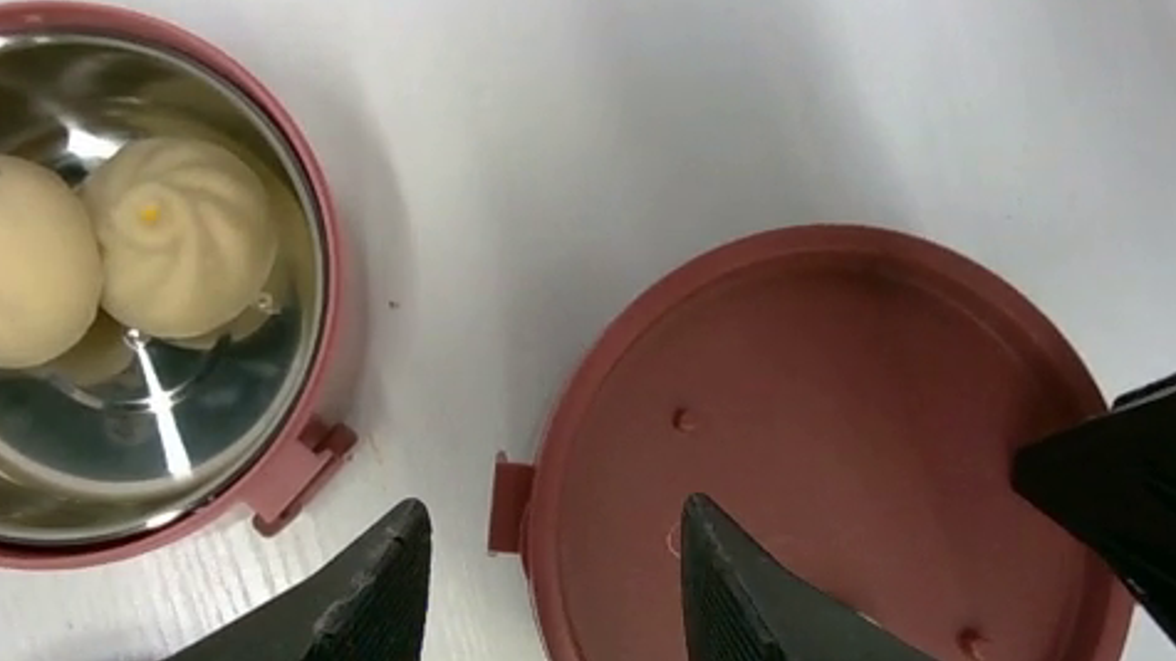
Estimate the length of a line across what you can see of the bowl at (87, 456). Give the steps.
Physical span ≈ 14.3 cm
Edge pixels: (26, 3), (63, 563)
Span in the image = √((63 - 26)² + (563 - 3)²) = 561 px
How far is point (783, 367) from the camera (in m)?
0.230
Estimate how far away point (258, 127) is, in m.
0.257
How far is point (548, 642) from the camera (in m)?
0.216
